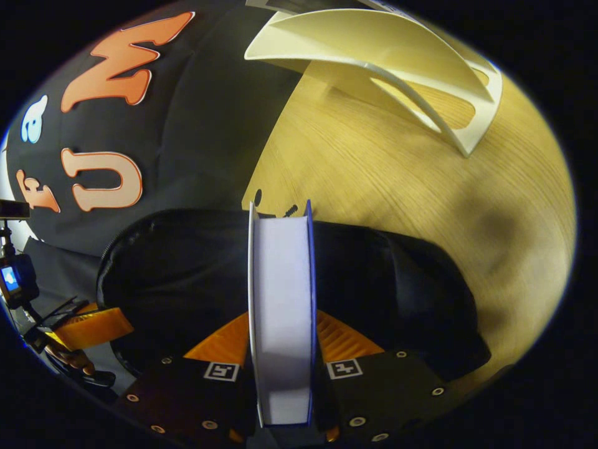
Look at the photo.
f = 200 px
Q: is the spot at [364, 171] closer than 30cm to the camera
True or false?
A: true
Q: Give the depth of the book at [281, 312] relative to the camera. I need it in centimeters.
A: About 10.0cm.
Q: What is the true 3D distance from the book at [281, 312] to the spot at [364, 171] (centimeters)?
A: About 20.5cm.
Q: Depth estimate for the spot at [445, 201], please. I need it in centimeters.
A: About 14.1cm.
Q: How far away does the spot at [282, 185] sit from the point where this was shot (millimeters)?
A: I'd say 435mm.
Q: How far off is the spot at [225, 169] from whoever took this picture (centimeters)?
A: Close to 61.0cm.
